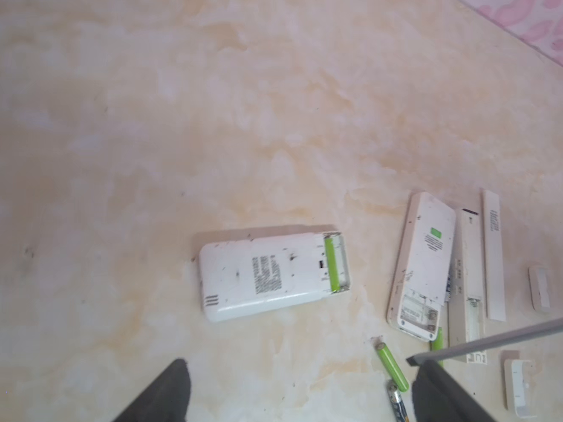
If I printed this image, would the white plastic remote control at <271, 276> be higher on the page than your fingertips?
Yes.

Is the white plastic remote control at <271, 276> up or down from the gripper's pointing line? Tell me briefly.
It's down.

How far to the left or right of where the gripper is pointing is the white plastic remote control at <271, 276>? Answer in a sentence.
The left/right gap between the gripper fingers and the white plastic remote control at <271, 276> measures 2.2 cm left.

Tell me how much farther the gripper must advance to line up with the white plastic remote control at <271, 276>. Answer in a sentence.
Along the gripper's pointing direction, the white plastic remote control at <271, 276> lies ahead of the fingertips by 11.8 cm.

